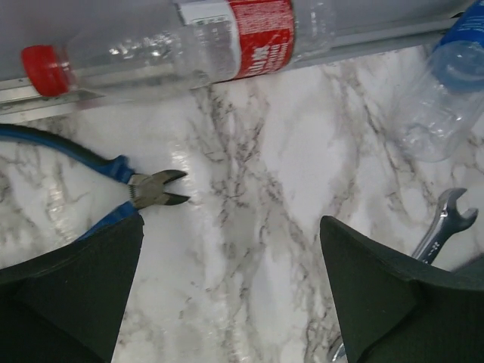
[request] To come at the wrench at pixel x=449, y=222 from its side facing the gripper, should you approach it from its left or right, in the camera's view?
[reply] left
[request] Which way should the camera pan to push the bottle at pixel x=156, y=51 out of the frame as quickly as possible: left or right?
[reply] right
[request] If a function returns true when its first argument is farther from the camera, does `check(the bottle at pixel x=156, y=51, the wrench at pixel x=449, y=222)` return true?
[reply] no
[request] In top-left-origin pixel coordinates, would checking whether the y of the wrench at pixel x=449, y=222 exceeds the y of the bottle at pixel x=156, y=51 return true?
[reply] yes
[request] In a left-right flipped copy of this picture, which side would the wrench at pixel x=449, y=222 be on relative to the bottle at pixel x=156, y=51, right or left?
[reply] left
